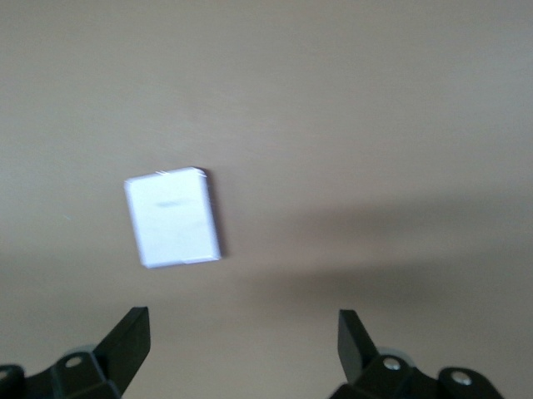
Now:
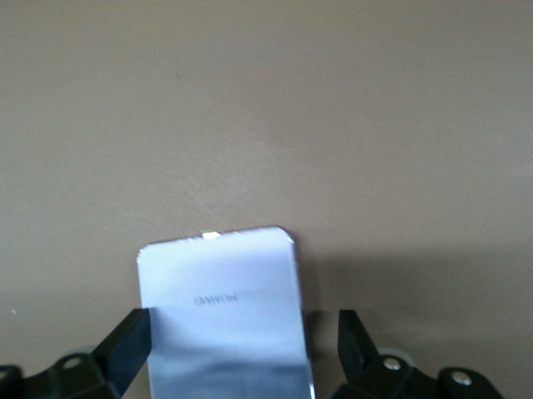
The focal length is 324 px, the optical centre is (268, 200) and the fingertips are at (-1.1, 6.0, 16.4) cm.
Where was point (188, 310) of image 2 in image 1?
[154, 212]
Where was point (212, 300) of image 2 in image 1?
[166, 206]
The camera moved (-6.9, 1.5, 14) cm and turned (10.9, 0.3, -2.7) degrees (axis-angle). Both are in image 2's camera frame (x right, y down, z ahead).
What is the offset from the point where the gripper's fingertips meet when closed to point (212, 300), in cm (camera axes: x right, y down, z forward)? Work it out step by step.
In image 1: (166, 206)
Lens distortion: small
Without the rotation = (166, 206) rotated by (-10.9, -0.3, 2.7) degrees = (160, 264)
Parallax in x = 160 - 212 = -52 px
Pixels from centre = 160 - 268 = -108 px
Depth = (focal length * move right - pixels from centre * move ahead) / parallax = (324 * (-6.9) - (-108) * 14) / (-52) = (-2235.6 - (-1512)) / (-52) = -723.6 / (-52) = 13.9 cm
Right of the camera = (x - centre x) * depth / focal length = (212 - 268) * 13.9 / 324 = -2.4 cm
Down from the camera = (y - centre y) * depth / focal length = (300 - 200) * 13.9 / 324 = 4.3 cm
From the fingertips = (right, down, depth) - fingertips = (-2.4, 4.3, 13.9) - (-1.1, 6.0, 16.4) = (-1.3, -1.7, -2.5) cm
Is that point where the fingertips would close? no
